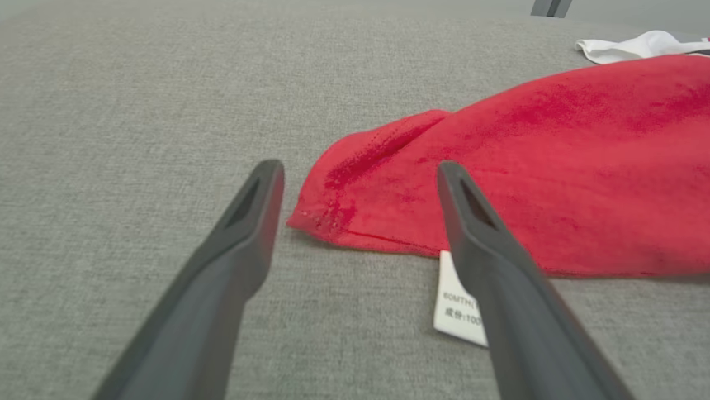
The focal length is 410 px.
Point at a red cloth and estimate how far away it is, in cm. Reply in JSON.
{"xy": [655, 166], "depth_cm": 16.7}
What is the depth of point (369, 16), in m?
0.35
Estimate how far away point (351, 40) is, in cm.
30.4
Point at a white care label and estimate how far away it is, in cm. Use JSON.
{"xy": [456, 316], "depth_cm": 14.0}
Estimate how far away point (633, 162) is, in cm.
16.9
